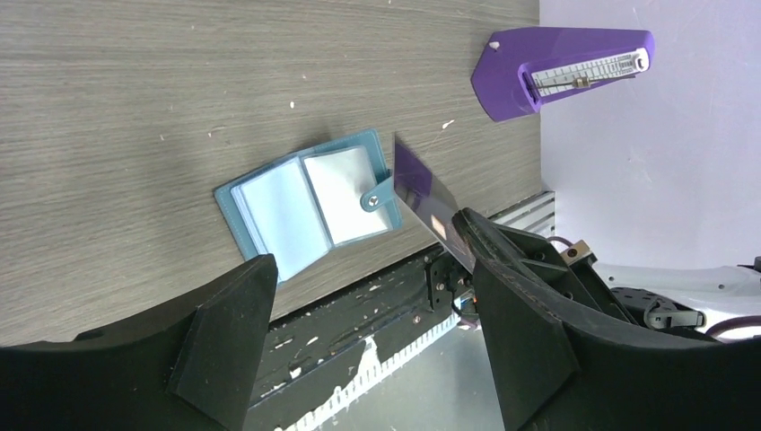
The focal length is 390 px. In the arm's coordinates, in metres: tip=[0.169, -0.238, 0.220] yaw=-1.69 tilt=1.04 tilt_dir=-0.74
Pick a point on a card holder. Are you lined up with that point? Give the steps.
Card holder: at (308, 206)
Going straight down, the gripper lands at: (181, 222)
Gap right in the image ~ 0.103 m
Gap up in the image ~ 0.008 m
Image right, in the arm's axes = (cos(yaw), sin(yaw)) = (cos(-1.69), sin(-1.69)) = (-0.119, -0.993)
Image up, in the arm's axes = (-sin(yaw), cos(yaw)) = (0.993, -0.119)
Move = gap right * image right + gap up * image up = 0.103 * (-0.119, -0.993) + 0.008 * (0.993, -0.119) = (-0.004, -0.103) m
Target = tip + move = (0.169, -0.238) + (-0.004, -0.103) = (0.165, -0.341) m
Distance to move = sqrt((-0.004)**2 + (-0.103)**2) = 0.103 m
Lined up (within 0.02 m)? 0.103 >= 0.02, so no
